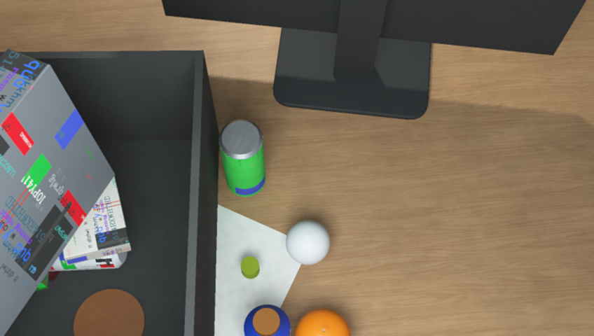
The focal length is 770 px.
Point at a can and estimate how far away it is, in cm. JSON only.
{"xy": [243, 157], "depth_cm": 91.2}
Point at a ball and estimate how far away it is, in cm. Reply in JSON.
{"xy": [307, 242], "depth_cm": 95.0}
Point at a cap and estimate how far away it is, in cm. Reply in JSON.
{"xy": [250, 267], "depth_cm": 97.1}
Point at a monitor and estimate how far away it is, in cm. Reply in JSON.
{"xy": [396, 60], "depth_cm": 110.7}
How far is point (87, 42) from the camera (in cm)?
112.5
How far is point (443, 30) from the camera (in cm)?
101.1
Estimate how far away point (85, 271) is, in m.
0.99
